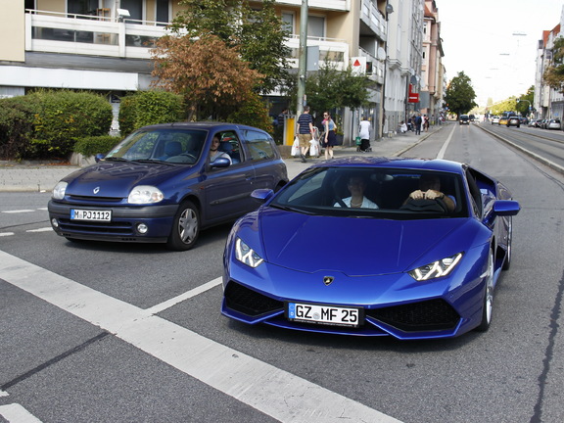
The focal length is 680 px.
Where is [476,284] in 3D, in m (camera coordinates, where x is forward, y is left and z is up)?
(4.72, -1.34, -0.50)

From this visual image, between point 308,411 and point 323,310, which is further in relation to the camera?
point 323,310

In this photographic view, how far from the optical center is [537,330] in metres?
5.22

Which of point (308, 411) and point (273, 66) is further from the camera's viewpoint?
point (273, 66)

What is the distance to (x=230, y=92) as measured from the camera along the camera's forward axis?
2137 cm

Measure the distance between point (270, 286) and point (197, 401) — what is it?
3.55 feet

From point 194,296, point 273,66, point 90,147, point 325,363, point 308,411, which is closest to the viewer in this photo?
point 308,411

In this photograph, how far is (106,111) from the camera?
19845mm

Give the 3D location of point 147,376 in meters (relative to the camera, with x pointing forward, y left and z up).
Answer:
(4.10, 0.81, -0.99)

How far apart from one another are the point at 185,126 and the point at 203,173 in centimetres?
105

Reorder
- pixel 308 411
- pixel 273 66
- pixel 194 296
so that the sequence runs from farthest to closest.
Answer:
1. pixel 273 66
2. pixel 194 296
3. pixel 308 411

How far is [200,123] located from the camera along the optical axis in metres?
9.67

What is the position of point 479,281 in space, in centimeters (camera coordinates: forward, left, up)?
(478, -138, -49)

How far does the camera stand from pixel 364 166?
241 inches

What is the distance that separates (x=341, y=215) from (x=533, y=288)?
7.78ft

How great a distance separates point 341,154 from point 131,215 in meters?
23.3

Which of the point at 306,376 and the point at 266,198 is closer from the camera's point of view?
the point at 306,376

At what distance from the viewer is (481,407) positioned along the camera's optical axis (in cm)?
374

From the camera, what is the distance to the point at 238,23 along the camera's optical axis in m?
27.6

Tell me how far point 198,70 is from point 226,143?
12137 millimetres

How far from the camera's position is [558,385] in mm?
4102

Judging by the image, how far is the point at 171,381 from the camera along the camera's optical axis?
13.2 ft

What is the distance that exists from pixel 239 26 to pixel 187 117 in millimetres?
5784
